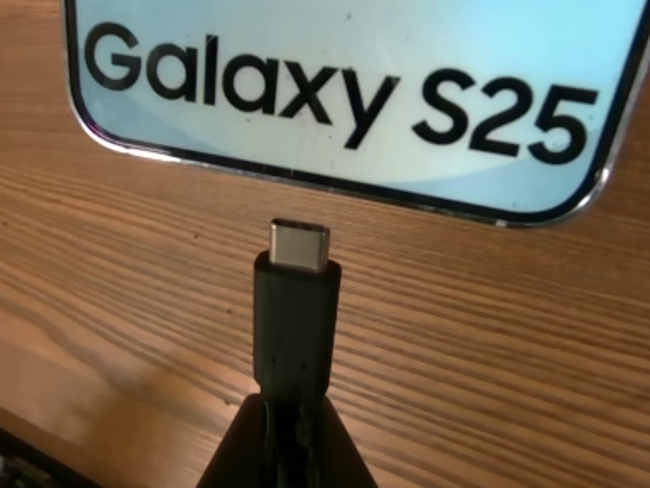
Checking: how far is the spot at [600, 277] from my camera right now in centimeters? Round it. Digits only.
26
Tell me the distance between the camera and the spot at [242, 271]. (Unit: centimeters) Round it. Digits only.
34
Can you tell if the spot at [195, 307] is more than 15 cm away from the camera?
yes
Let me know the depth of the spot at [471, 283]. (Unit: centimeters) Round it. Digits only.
28
